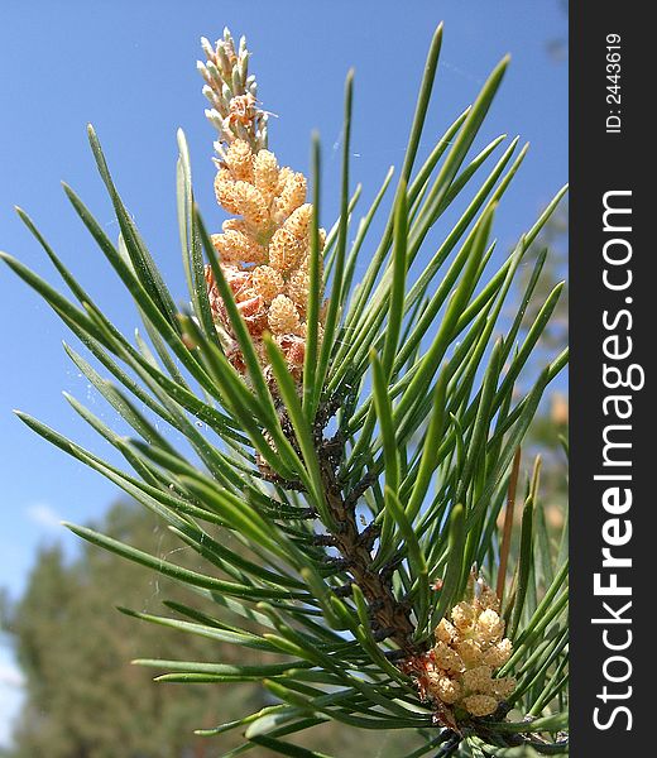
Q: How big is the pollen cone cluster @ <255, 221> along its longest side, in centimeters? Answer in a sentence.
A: The estimate for the length of the pollen cone cluster @ <255, 221> is 5.0cm.
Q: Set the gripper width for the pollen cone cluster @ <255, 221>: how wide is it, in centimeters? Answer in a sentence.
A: The width of the pollen cone cluster @ <255, 221> is 1.4cm.
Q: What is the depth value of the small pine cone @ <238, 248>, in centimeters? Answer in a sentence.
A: As far as I can tell, the small pine cone @ <238, 248> is 18.0cm from the camera.
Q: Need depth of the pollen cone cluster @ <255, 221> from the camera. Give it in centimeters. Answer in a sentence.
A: The pollen cone cluster @ <255, 221> is at a depth of 18.0cm.
